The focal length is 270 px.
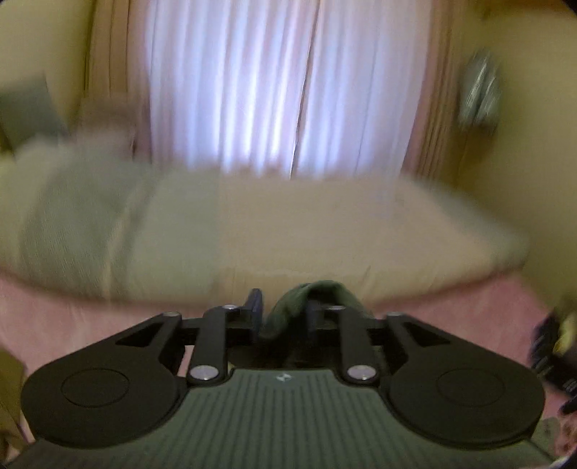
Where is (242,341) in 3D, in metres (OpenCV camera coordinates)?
(-0.015, 0.041, 0.094)

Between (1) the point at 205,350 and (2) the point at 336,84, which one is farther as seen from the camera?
(2) the point at 336,84

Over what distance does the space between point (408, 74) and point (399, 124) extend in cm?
34.8

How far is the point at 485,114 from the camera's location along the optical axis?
125.7 cm

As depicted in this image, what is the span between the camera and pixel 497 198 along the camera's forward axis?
1.441m

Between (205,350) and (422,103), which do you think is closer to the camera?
(205,350)

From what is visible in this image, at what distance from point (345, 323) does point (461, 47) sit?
6.872ft

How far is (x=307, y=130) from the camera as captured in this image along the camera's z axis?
147.6 centimetres

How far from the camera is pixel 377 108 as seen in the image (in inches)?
56.69

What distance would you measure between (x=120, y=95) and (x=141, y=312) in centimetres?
121.2

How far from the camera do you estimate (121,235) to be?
57.8cm

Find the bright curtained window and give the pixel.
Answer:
[288, 82]

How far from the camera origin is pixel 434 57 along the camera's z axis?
4.119 ft

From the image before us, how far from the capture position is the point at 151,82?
46.59 inches

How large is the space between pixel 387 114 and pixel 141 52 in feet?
4.797

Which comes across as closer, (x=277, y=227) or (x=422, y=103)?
(x=277, y=227)

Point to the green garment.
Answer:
(308, 295)

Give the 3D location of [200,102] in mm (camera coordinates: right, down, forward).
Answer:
(-452, -712, 1307)

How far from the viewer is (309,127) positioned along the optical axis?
146.9 cm
